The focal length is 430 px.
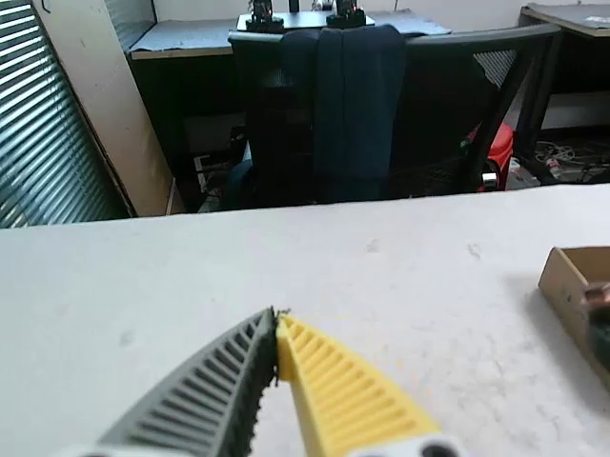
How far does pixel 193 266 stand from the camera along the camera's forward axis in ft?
1.69

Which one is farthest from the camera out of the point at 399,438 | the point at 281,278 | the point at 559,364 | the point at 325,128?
the point at 325,128

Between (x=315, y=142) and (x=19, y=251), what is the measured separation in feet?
1.53

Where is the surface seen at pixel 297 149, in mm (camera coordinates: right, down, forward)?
(-17, -152, 799)

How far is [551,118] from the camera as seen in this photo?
7.620 feet

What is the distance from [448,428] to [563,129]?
2.49 metres

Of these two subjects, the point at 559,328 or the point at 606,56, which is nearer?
the point at 559,328

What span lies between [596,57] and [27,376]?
256.8 cm

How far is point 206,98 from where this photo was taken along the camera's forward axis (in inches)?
81.70

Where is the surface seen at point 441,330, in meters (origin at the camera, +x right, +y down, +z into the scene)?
(0.117, 0.087, 0.373)

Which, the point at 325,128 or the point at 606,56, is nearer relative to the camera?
the point at 325,128

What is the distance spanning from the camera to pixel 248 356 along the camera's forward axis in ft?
0.34

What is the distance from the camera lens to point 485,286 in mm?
412

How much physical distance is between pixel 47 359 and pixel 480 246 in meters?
0.45

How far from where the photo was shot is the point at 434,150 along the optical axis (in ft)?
2.76

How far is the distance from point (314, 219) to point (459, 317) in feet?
0.79

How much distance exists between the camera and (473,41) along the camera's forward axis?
668 mm

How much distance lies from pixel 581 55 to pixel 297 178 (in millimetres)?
1992

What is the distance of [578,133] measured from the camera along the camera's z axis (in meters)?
2.35

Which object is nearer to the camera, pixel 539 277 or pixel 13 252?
pixel 539 277

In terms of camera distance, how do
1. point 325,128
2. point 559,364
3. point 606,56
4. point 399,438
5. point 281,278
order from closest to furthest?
point 399,438, point 559,364, point 281,278, point 325,128, point 606,56

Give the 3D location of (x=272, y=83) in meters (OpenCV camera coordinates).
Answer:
(-0.059, -0.250, 0.730)

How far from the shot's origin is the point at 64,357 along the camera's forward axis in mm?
420
